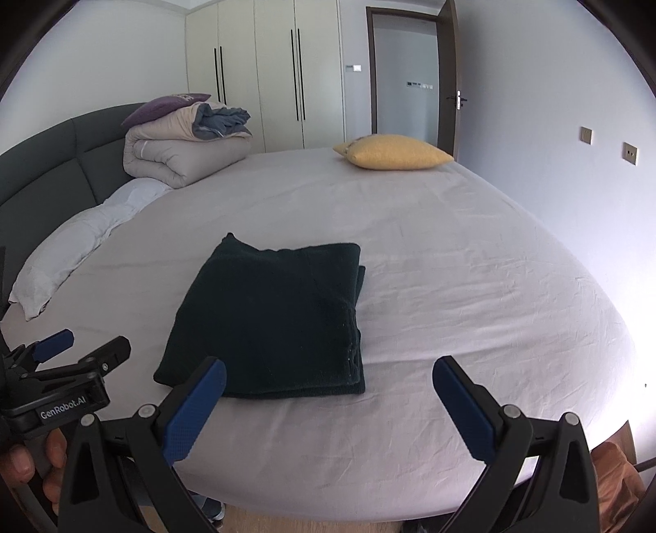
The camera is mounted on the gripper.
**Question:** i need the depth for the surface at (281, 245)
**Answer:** Somewhere near 482 mm.

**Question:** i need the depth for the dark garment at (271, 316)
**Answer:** Somewhere near 276 mm.

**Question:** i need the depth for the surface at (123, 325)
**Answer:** Somewhere near 320 mm.

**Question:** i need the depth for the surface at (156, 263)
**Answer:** Somewhere near 474 mm.

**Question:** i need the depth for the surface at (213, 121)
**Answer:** Somewhere near 1009 mm.

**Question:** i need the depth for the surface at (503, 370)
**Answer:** Somewhere near 225 mm.

